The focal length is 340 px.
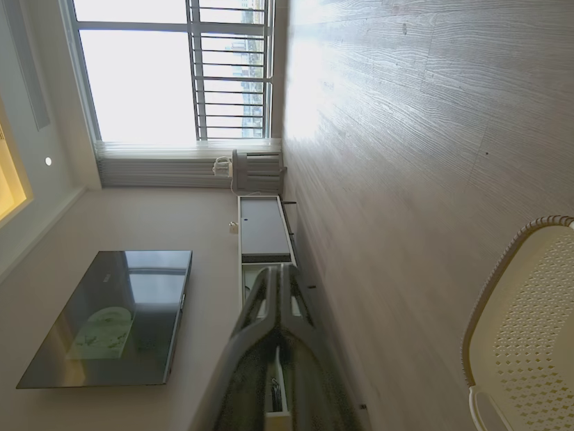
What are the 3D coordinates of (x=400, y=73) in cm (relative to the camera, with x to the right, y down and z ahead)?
(34.0, -42.7, 104.5)

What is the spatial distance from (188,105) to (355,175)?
2.757 meters

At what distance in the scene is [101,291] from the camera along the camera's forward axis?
2.244m

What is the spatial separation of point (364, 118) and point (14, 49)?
342.2 cm

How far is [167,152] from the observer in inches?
144.45

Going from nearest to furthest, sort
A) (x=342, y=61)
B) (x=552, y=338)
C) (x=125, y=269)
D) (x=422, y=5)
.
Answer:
1. (x=552, y=338)
2. (x=422, y=5)
3. (x=342, y=61)
4. (x=125, y=269)

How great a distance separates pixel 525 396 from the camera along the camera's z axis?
1.563ft

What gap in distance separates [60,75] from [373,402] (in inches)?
152.26

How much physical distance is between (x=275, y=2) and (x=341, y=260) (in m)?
2.666

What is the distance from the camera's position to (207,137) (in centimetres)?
381.4

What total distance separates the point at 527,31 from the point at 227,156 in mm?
3183

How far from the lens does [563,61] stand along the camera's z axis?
518mm

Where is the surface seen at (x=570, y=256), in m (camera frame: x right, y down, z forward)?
(0.330, 0.048, 0.402)

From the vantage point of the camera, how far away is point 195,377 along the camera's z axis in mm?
1769

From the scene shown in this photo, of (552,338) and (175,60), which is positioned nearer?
(552,338)

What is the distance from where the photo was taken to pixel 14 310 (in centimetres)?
219.9

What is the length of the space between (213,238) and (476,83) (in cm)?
244.5

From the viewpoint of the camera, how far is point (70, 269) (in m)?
2.551

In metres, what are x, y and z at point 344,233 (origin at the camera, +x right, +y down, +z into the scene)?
(0.276, 0.089, 1.677)

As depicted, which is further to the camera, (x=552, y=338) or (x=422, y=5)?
(x=422, y=5)

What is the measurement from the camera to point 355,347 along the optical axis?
5.135 feet

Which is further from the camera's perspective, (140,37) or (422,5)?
(140,37)

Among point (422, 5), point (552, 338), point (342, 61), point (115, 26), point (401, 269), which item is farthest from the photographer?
point (115, 26)
